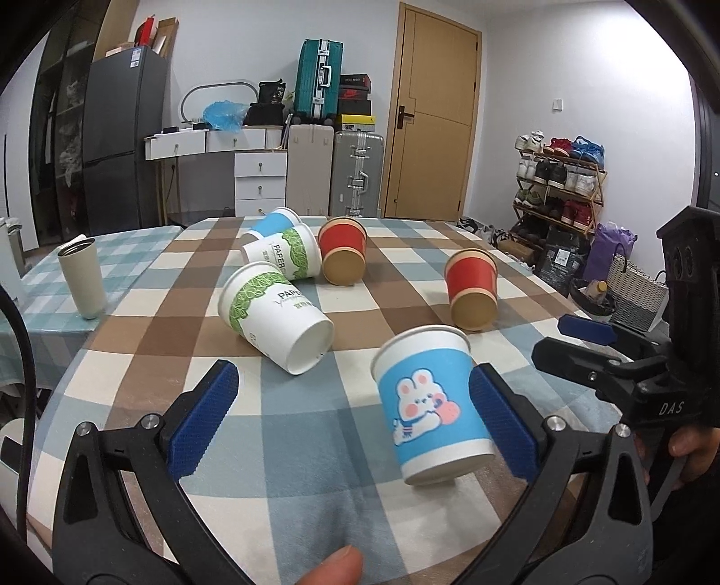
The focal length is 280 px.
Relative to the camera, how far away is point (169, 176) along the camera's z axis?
208.6cm

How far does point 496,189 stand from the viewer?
276.6 cm

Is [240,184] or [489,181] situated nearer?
[240,184]

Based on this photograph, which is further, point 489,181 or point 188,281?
point 489,181

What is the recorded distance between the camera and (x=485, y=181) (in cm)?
291.4

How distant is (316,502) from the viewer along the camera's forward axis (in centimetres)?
14.1

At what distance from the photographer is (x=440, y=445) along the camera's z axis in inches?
5.31

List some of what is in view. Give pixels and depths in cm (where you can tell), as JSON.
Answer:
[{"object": "checked tablecloth", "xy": [314, 432], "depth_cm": 19.5}, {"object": "beige tumbler", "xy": [83, 279]}, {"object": "green-print white cup", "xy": [274, 319], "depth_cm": 23.0}]

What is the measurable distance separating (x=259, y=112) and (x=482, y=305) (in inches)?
87.16

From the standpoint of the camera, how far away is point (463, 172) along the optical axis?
298.2 centimetres

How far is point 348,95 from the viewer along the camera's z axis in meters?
1.886

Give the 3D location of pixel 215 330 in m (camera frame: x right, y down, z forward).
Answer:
(-0.162, 0.050, 0.291)

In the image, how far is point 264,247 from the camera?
1.206ft

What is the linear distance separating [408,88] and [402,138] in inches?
23.61

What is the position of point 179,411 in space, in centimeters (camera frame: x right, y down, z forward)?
(-5.6, 4.0, 7.0)

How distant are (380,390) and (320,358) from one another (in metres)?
0.093

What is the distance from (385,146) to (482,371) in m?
2.901

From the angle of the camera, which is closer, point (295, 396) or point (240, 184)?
point (295, 396)
